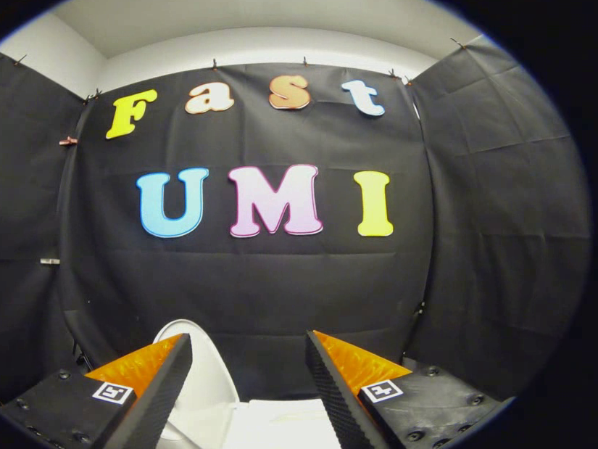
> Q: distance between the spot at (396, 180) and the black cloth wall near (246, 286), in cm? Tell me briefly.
~83.0 cm
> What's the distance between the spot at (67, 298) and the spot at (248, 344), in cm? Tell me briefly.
Roughly 90.5 cm in a straight line.
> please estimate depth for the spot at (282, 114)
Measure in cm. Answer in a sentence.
The spot at (282, 114) sits about 98.5 cm away.
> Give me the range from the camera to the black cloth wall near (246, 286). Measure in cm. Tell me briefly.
Close to 86.2 cm.
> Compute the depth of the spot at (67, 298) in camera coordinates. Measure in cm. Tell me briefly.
Maybe 65.3 cm.
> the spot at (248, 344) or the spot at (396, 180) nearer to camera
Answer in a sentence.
It looks like the spot at (248, 344) is nearer.
